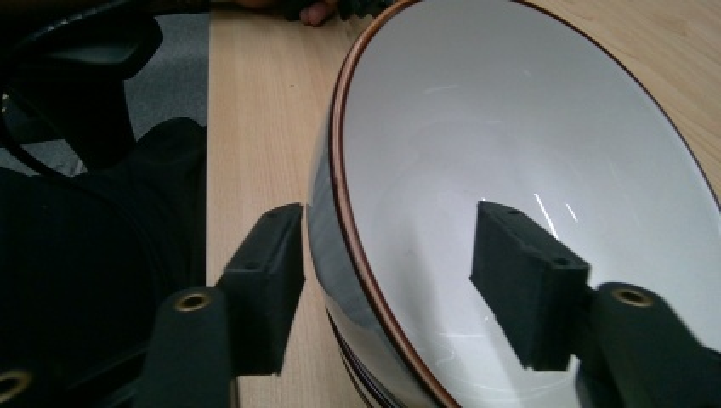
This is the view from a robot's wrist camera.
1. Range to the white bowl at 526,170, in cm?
Approximately 17.6 centimeters
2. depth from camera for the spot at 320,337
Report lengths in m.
Approximately 0.181 meters
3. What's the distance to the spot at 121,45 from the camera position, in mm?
Approximately 328 millimeters
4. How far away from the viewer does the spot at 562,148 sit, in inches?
Approximately 6.8 inches
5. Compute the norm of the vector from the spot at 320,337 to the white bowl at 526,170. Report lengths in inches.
Approximately 5.0 inches
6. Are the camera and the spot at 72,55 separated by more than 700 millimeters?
No
